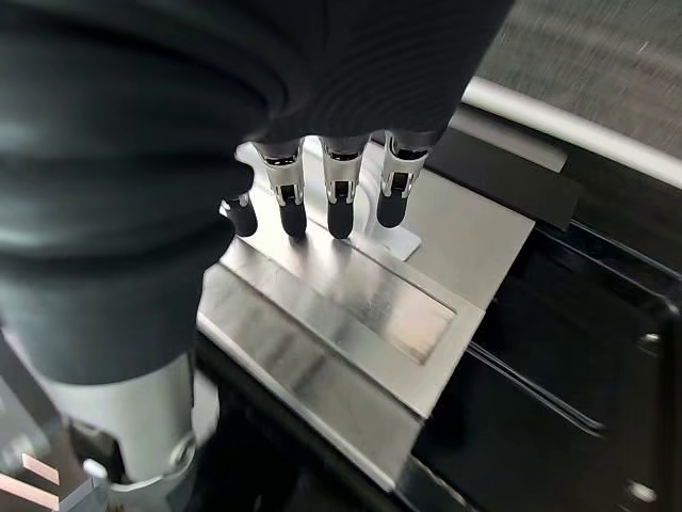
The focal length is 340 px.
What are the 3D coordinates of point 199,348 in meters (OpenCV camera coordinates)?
(-0.060, 0.036, 0.162)

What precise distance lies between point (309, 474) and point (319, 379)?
1.48 inches

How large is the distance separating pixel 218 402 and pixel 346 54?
0.14m

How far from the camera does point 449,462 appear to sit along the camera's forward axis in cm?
16.9

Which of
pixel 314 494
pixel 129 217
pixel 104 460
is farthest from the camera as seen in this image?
pixel 314 494

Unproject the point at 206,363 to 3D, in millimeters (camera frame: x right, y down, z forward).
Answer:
(-57, 43, 159)

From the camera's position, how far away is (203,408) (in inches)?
5.74

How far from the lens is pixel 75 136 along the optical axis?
40 mm

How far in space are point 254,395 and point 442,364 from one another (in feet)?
0.28

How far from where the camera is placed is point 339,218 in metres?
0.16

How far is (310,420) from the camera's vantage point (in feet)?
0.45

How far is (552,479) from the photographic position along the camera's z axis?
0.17 meters

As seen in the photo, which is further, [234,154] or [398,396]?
[398,396]

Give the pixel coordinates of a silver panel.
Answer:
(352, 309)

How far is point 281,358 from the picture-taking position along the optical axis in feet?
0.48

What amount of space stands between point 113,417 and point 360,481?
0.11 m

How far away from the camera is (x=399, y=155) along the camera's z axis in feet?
0.41

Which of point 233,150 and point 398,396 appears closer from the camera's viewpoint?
point 233,150
